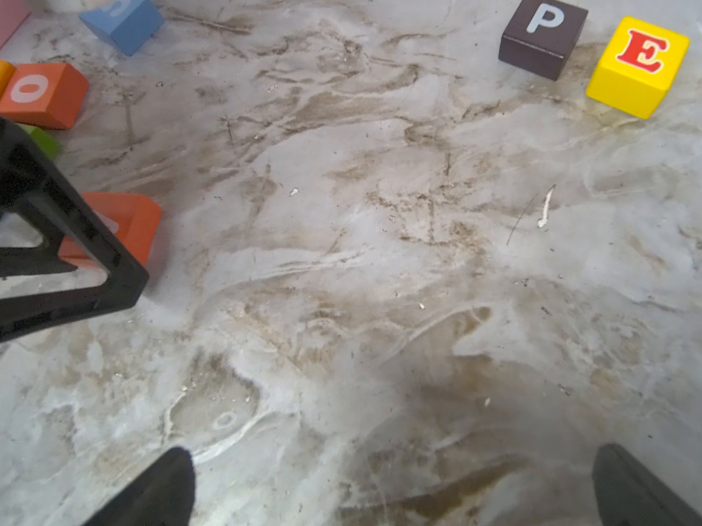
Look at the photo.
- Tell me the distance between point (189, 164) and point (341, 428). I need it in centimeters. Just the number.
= 13.6
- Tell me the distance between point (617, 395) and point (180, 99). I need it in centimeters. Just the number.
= 23.5
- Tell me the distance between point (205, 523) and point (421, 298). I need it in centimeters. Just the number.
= 10.7
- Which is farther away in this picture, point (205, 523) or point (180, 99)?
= point (180, 99)
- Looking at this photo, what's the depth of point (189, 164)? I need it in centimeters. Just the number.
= 20.7
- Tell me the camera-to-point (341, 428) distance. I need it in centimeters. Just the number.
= 15.6
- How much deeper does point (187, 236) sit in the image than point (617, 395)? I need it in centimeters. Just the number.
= 5.7
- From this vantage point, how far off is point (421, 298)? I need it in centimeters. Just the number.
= 16.3
